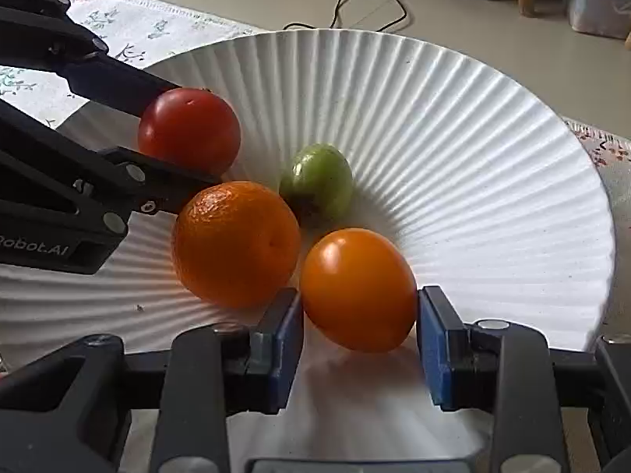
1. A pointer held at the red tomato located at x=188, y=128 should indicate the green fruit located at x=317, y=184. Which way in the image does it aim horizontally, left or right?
right
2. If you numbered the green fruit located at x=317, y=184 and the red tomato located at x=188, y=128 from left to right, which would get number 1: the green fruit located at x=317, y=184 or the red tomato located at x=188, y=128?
the red tomato
